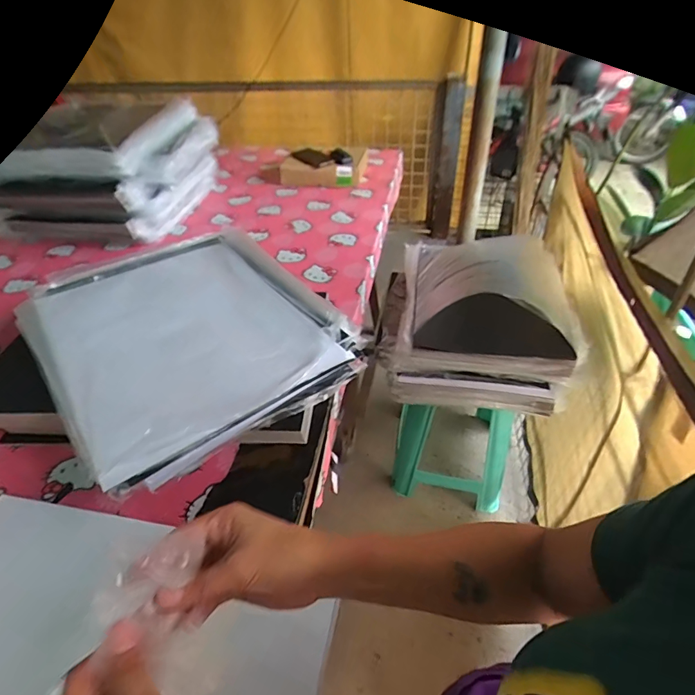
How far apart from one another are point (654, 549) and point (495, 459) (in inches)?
55.49

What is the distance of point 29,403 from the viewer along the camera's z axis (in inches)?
29.31

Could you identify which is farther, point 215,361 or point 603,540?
point 215,361

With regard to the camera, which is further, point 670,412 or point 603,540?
point 670,412

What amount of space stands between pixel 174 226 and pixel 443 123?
1190 mm

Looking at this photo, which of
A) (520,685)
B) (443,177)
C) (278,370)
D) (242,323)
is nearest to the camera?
(520,685)

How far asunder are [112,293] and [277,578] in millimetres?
725

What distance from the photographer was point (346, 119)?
1957 mm

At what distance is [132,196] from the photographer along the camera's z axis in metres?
1.16

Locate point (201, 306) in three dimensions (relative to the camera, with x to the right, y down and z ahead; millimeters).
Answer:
(-276, -77, 824)

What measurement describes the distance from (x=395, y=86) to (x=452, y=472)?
4.859ft

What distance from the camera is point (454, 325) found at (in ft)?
3.63

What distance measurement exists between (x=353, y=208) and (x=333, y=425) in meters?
0.79

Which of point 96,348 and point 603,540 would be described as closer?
point 603,540

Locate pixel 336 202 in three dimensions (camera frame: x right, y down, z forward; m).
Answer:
(-0.034, -0.459, 1.382)

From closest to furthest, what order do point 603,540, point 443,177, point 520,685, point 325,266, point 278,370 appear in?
1. point 520,685
2. point 603,540
3. point 278,370
4. point 325,266
5. point 443,177

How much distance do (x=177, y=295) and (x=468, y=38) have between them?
1.46 meters

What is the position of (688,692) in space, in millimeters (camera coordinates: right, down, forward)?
(133, 134, 170)

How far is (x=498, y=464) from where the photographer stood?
5.175 feet

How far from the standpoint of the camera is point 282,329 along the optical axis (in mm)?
768

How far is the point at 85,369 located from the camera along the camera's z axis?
71.6cm

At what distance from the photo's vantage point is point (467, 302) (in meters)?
1.05

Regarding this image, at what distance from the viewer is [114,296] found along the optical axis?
0.84m
